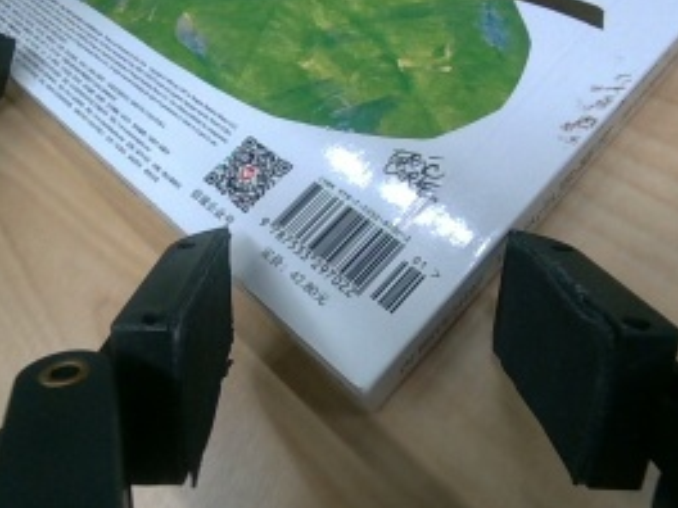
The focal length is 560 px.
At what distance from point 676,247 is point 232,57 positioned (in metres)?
0.110

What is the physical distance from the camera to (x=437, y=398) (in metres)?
0.107

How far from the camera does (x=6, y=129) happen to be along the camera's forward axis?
0.157 meters

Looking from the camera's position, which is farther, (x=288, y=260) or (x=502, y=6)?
(x=502, y=6)

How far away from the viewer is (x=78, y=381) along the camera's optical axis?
0.203 feet

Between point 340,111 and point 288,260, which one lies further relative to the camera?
point 340,111

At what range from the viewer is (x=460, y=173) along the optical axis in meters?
0.101

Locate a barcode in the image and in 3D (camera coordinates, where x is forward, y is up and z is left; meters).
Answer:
[350,247], at (0.098, 0.001, -0.002)

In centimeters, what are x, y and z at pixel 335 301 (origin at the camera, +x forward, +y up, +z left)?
(9.4, -0.8, 0.1)

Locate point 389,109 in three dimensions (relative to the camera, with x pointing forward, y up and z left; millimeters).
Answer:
(117, 30, -10)

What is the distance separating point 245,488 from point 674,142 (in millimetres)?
116

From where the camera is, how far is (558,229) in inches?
4.62

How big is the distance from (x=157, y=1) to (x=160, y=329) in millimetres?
125

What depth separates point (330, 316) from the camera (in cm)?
9.3

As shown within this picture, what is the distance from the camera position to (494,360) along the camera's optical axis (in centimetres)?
10.9

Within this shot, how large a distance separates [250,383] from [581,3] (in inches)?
4.49

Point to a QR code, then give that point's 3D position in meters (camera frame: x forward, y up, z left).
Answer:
(245, 173), at (0.115, 0.017, 0.020)

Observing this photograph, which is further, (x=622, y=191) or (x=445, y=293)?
(x=622, y=191)

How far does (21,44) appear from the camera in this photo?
0.158 metres
